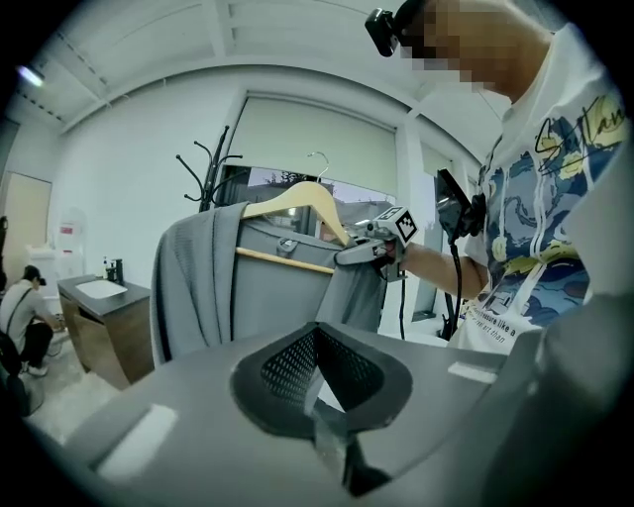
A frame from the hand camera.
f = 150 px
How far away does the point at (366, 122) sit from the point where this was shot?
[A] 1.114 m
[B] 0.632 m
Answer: A
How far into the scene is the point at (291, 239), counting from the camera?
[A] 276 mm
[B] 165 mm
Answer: A
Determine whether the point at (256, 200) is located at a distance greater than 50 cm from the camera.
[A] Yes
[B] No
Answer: A
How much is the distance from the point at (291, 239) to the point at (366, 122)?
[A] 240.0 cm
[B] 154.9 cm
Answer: B
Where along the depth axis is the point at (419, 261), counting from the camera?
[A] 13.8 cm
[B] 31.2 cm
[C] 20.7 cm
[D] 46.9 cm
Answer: B
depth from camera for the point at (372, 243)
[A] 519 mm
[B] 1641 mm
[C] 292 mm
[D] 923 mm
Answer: C
